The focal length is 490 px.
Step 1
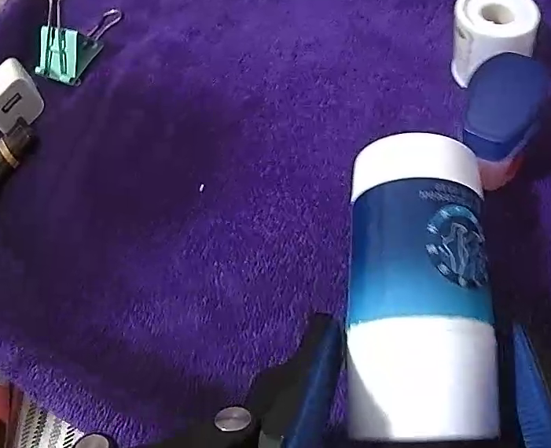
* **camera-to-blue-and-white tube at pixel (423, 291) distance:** 10.1 cm
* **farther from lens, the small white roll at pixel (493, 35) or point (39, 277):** Point (39, 277)
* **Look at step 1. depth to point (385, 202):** 11.5 cm
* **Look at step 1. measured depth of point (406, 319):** 9.9 cm
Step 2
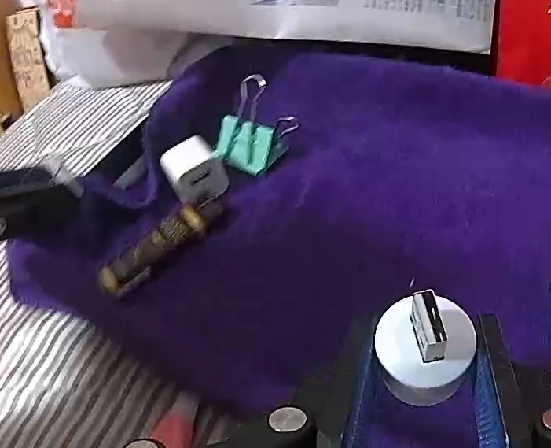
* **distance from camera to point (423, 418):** 16.6 cm
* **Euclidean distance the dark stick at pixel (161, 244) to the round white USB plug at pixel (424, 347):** 17.9 cm
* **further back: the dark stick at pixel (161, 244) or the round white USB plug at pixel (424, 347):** The dark stick
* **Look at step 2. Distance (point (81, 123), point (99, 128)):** 2.9 cm
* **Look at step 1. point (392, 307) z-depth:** 10.2 cm
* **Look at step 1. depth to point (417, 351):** 9.6 cm
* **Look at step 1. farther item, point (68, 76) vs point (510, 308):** Point (68, 76)
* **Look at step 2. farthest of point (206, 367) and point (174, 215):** Point (174, 215)
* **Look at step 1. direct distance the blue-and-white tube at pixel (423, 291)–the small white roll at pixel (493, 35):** 9.0 cm
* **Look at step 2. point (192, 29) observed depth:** 29.2 cm
